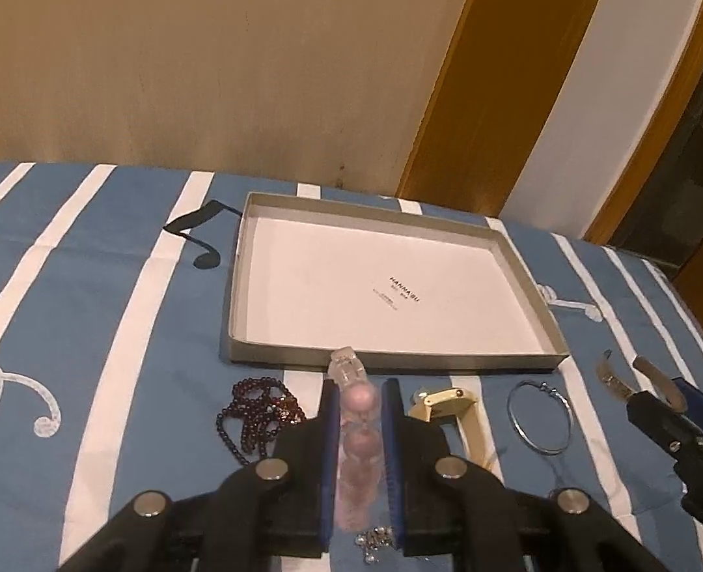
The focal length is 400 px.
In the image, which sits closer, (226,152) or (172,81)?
(172,81)

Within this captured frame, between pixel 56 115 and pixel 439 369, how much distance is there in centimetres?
56.8

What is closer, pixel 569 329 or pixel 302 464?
pixel 302 464

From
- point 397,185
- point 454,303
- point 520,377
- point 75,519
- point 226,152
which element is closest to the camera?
point 75,519

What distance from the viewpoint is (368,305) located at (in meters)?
0.353

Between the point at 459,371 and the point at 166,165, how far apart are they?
0.446m

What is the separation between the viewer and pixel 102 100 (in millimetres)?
402

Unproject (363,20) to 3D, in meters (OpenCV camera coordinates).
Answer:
(0.012, -0.304, 0.385)

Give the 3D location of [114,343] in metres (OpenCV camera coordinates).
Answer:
(-0.177, 0.041, 0.259)

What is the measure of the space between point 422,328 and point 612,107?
1.503 ft

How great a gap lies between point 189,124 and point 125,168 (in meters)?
0.098

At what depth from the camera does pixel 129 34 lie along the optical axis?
352 mm

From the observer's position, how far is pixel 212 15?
35.9cm

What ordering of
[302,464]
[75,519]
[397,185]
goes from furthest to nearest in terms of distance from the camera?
[397,185], [75,519], [302,464]

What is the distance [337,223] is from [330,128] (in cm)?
14.5

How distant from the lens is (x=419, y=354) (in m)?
0.290

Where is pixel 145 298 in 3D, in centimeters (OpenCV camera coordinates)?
(-16.8, 0.9, 29.5)

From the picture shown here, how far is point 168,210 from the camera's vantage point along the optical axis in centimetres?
38.5

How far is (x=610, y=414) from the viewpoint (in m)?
0.326

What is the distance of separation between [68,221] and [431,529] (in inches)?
16.78

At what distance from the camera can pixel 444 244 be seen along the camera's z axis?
45.8 cm

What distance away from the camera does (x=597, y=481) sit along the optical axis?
266 millimetres

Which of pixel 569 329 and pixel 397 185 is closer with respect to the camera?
pixel 569 329
